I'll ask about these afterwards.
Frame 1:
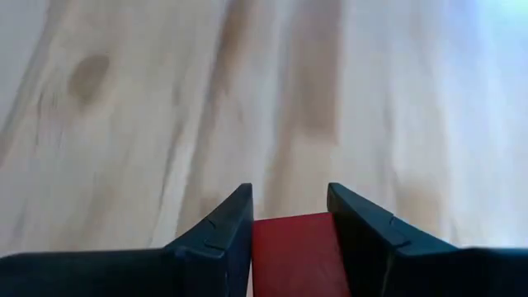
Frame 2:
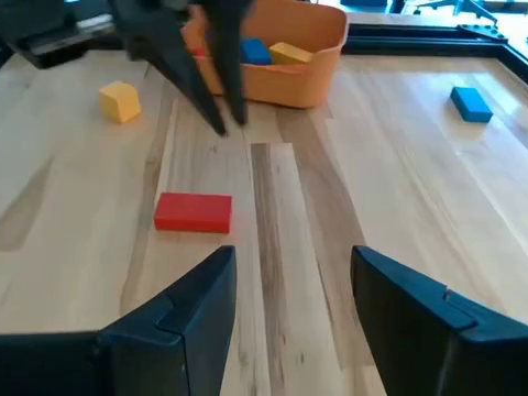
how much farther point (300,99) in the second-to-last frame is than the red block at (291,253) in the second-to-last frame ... 10 cm
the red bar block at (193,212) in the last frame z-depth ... 29 cm
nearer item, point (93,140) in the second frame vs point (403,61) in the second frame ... point (93,140) in the second frame
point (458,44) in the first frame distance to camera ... 22 cm
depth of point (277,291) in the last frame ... 26 cm
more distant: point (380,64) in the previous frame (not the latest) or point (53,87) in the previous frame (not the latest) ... point (380,64) in the previous frame (not the latest)
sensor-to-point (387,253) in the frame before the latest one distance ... 6 cm
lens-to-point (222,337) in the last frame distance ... 9 cm
